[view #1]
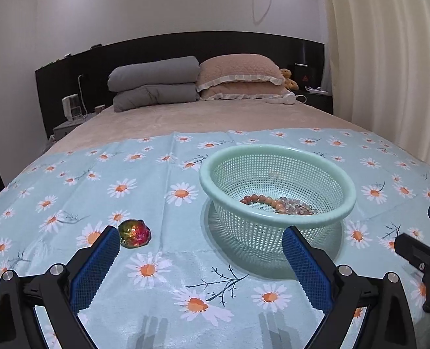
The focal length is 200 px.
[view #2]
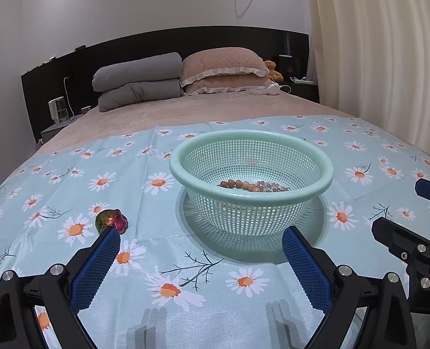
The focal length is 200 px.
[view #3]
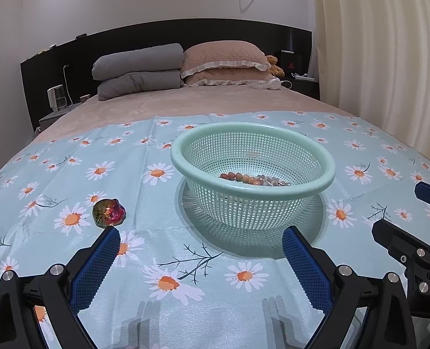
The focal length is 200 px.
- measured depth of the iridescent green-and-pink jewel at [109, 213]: 22.8 cm
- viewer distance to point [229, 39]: 148.2 cm
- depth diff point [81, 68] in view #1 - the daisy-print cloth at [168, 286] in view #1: 116.4 cm
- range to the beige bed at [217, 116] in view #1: 85.5 cm
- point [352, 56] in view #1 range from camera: 111.6 cm
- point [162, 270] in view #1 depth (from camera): 20.9 cm
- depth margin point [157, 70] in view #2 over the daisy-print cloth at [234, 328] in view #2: 103.8 cm
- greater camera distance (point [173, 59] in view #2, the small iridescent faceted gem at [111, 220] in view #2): point [173, 59] in view #2
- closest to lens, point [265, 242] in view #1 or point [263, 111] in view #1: point [265, 242] in view #1
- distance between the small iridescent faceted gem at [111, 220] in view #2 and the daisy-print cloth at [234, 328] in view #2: 19.5 cm
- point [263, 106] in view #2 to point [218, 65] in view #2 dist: 67.1 cm
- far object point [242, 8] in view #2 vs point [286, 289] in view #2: point [242, 8] in view #2
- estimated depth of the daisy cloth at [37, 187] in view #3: 28.9 cm
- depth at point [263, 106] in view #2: 82.8 cm
